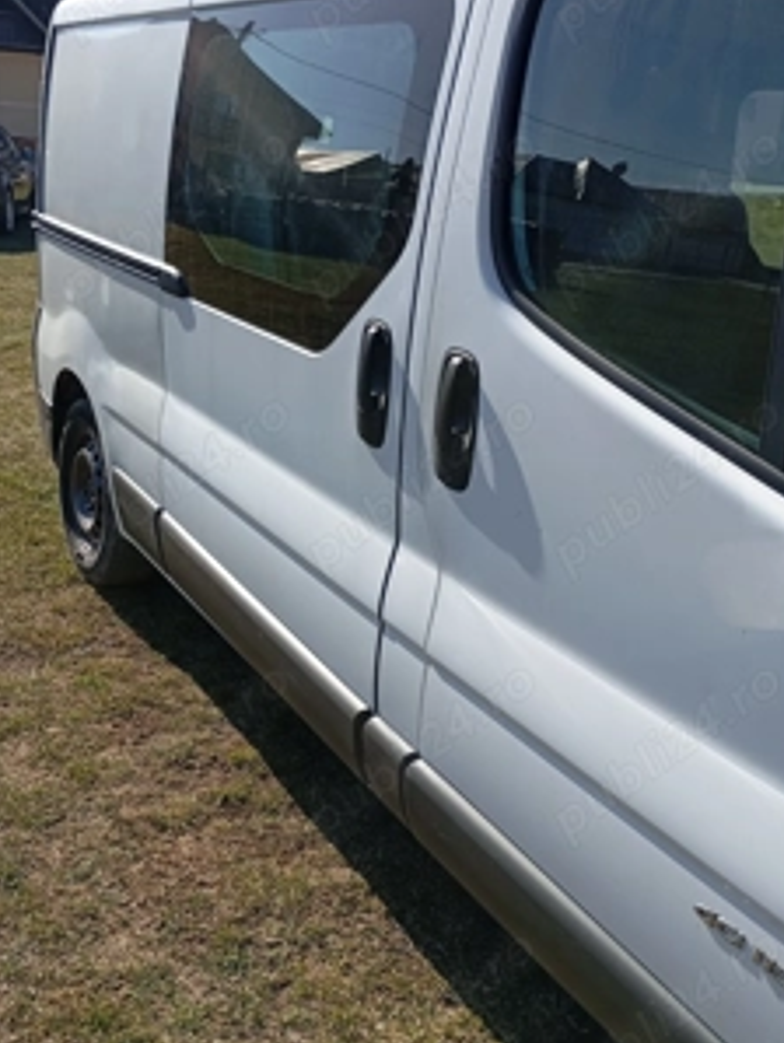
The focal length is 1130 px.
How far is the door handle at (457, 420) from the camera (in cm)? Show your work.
Edge pixels: (462, 350), (450, 489)
True span: about 19.6 cm
Span in the image = sqrt((462 - 450)^2 + (489 - 350)^2) = 140 px
Distance = focal length * true span / span in the image = 1130 * 19.6 / 140 = 158.2 cm
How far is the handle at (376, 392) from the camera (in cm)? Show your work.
Edge pixels: (377, 321), (370, 448)
True span: about 19.8 cm
Span in the image = sqrt((377 - 370)^2 + (448 - 321)^2) = 127 px
Distance = focal length * true span / span in the image = 1130 * 19.8 / 127 = 176.2 cm
